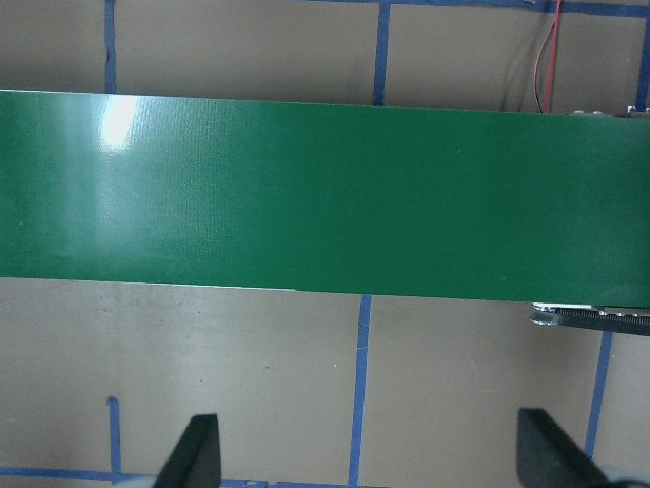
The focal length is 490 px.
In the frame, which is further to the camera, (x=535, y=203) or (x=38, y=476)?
(x=38, y=476)

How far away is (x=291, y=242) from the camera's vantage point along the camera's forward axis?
39.0cm

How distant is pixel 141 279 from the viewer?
0.397 m

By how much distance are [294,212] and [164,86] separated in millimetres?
177

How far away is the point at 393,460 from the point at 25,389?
0.379m

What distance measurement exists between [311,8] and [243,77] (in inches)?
3.29

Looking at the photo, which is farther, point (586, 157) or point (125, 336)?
point (125, 336)

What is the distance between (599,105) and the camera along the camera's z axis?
1.440ft

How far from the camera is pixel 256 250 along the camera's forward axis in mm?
391

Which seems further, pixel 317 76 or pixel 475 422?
pixel 475 422

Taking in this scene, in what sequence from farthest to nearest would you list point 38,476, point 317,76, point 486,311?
point 38,476
point 486,311
point 317,76

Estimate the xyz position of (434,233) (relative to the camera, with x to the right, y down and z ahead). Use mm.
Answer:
(87, -8, 387)

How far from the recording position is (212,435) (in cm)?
13.8

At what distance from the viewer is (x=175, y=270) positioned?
0.395m

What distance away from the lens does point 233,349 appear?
483mm

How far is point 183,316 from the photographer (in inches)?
18.84

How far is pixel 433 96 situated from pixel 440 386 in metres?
0.278

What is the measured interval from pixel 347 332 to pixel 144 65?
0.309 m

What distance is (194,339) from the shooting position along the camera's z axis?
0.482m

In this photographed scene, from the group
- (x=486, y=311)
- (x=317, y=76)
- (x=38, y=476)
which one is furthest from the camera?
(x=38, y=476)

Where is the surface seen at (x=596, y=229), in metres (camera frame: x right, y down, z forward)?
(0.215, -0.012, 0.386)

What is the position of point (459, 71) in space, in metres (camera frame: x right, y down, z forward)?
(0.120, -0.154, 0.435)

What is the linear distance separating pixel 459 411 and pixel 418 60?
340mm
